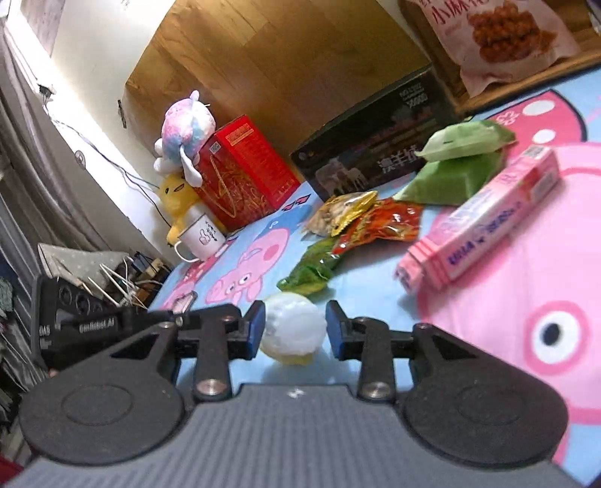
Check if the white jelly cup near (293, 327) is closer to camera than the white mug near (201, 237). (Y/N)
=> Y
Check if the long pink box near (485, 222) is closer to camera than point (331, 27). (Y/N)
=> Y
Check if the red gift box near (244, 173) is closer to camera than the blue cartoon-pig sheet near (368, 278). (Y/N)
=> N
Check if point (400, 14) is closer to camera than the wooden headboard near (282, 60). (Y/N)
=> Y
Check if point (319, 165) is closer to camera than point (485, 178). (Y/N)
=> N
Check if point (114, 300) is closer to camera than point (237, 19). (Y/N)
=> N
Find the depth of point (291, 123). Tell me briefly.
=> Around 0.546 metres.
